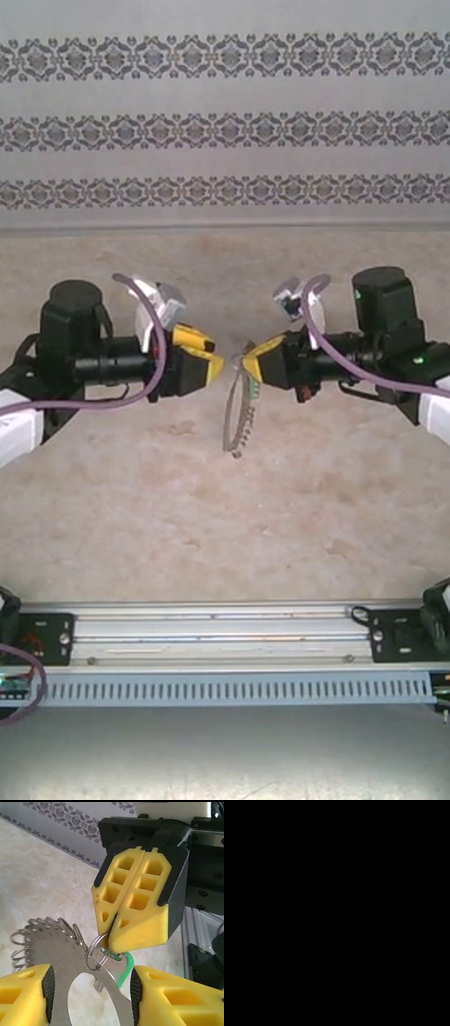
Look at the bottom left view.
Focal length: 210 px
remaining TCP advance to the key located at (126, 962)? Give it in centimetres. 3.9
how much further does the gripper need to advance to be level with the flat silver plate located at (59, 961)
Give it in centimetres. 4.0
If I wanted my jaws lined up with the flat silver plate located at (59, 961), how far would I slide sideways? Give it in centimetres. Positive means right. -2.2
